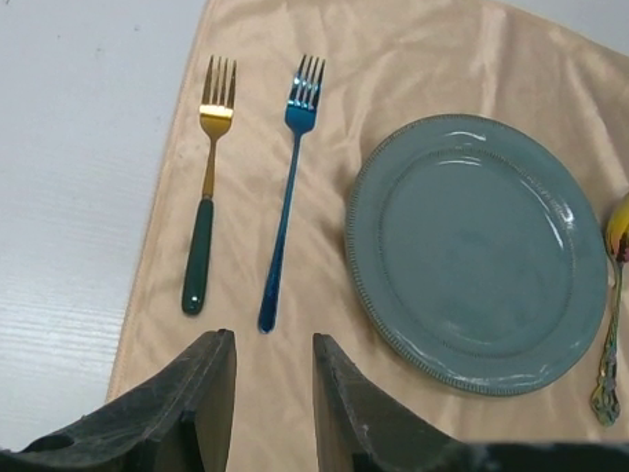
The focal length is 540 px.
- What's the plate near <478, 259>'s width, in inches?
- 8.5 inches
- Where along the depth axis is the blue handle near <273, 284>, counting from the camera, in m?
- 0.371 metres
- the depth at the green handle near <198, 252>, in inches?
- 14.1 inches
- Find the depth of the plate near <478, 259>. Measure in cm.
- 41.2 centimetres
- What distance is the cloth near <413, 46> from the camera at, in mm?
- 458 millimetres
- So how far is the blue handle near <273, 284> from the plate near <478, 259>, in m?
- 0.162 metres
